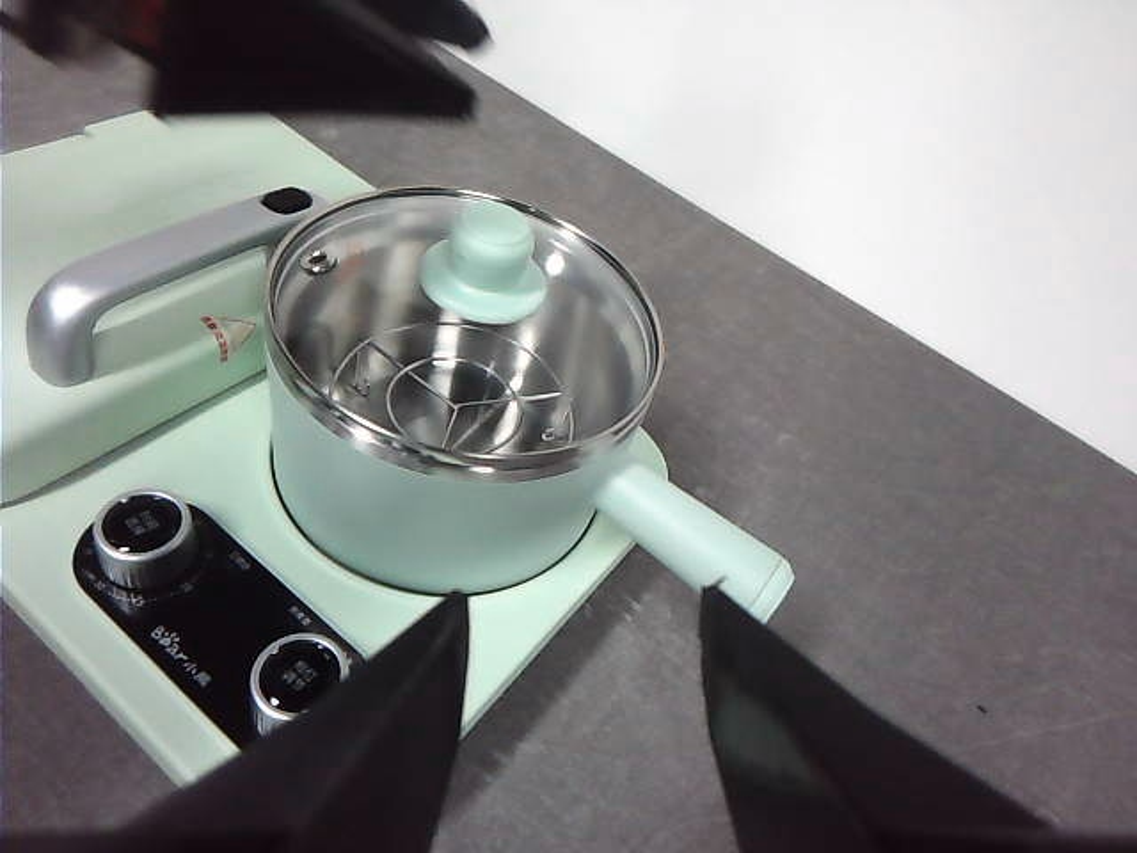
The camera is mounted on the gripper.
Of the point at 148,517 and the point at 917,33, the point at 917,33 is higher.
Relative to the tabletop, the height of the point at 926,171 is 11.6 centimetres.
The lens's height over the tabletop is 35.6 centimetres.
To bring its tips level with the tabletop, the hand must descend 24.9 centimetres.
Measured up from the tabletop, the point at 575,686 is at 0.0 centimetres.
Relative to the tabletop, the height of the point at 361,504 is 10.6 centimetres.
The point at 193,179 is 8.9 centimetres above the tabletop.
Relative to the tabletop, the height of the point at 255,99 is 24.1 centimetres.
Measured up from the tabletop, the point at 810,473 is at 0.0 centimetres.
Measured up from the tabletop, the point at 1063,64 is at 21.5 centimetres.
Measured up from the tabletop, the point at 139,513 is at 7.7 centimetres.
